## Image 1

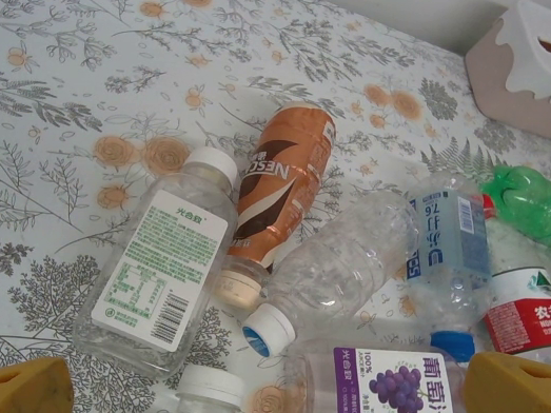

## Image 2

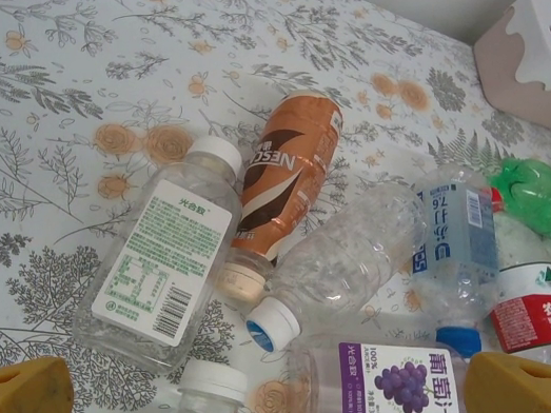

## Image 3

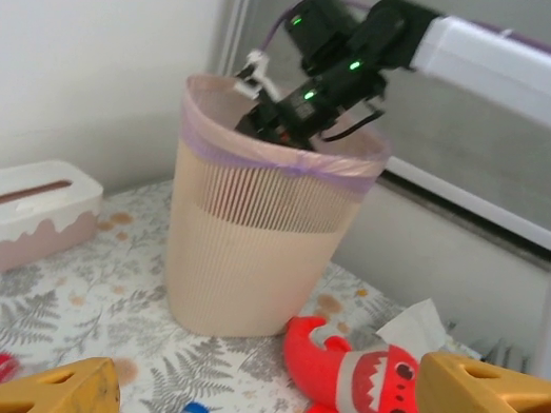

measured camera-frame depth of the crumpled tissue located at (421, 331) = 609 mm
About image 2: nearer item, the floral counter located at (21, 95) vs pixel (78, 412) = pixel (78, 412)
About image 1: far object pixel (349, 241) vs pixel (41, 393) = pixel (349, 241)
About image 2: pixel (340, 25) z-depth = 476 mm
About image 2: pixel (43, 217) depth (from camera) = 265 mm
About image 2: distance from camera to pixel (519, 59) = 489 mm
